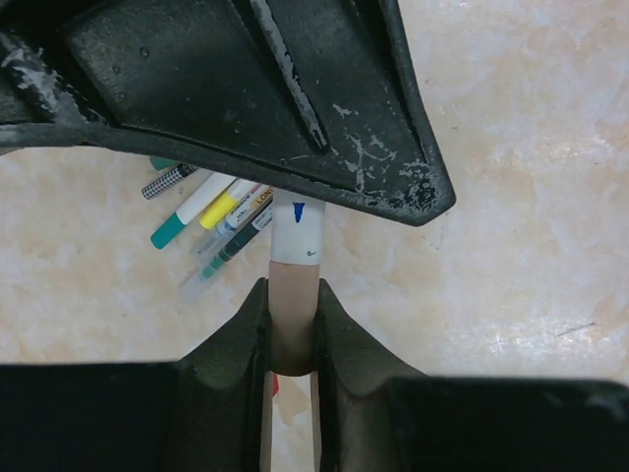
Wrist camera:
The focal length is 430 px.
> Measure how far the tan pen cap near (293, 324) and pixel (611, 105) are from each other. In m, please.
0.213 metres
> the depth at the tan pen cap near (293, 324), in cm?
10.8 centimetres
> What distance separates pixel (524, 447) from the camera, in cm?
3.1 centimetres
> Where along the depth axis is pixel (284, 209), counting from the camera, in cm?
10.3 centimetres
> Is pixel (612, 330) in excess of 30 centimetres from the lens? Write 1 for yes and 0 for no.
0
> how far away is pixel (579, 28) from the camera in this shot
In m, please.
0.219 metres
